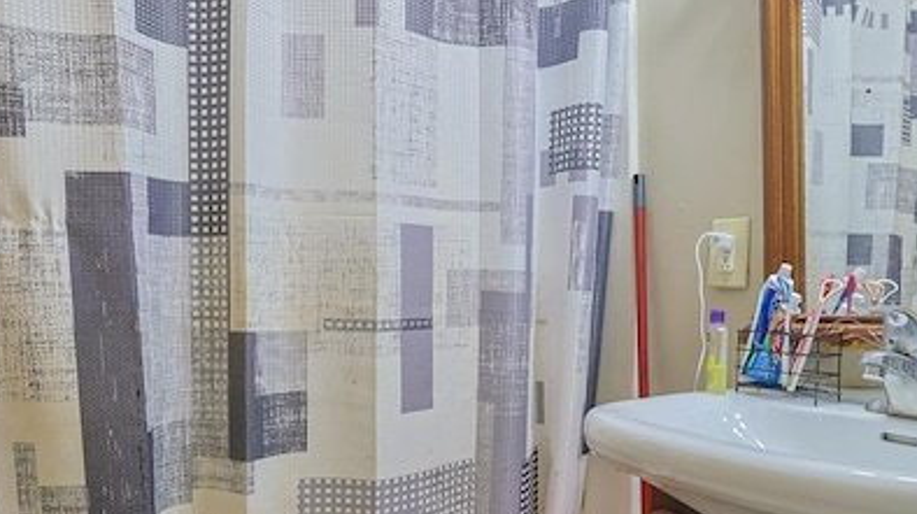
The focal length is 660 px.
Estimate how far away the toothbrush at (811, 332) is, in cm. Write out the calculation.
Opposite edges: (838, 280), (785, 389)
True size across the line of sight ≈ 19.2 cm
Size in the image = √((838 - 785)² + (389 - 280)²) = 121 px
Distance from the camera = focal length · true size / size in the image = 660 · 19.2 / 121 = 104.7 cm
